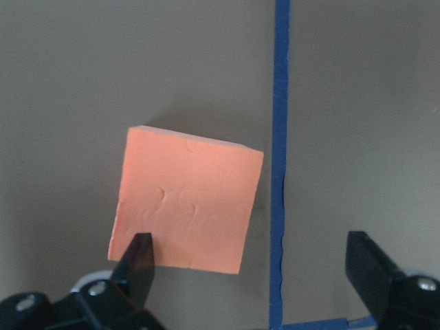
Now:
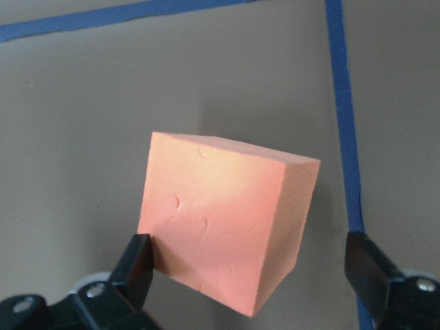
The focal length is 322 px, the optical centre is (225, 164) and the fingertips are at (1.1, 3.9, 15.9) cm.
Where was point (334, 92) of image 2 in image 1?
[273, 80]
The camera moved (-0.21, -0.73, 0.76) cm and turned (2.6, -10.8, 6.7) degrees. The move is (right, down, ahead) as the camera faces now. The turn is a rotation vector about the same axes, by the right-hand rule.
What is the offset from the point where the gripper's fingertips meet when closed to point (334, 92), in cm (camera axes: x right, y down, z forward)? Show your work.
Match in image 1: (273, 80)
Lens distortion: small
Corrected for the turn = (273, 80) rotated by (-2.6, 10.8, -6.7) degrees = (327, 83)
Disparity in y = 83 - 92 = -9 px, too small to triangulate
Depth ≈ 19.0 cm
Right of the camera = (x - centre x) * depth / focal length = (334 - 225) * 19.0 / 322 = 6.4 cm
Down from the camera = (y - centre y) * depth / focal length = (92 - 164) * 19.0 / 322 = -4.2 cm
Offset = (right, down, depth) - fingertips = (6.4, -4.2, 19.0) - (1.1, 3.9, 15.9) = (5.3, -8.1, 3.1) cm
Between the fingers? no
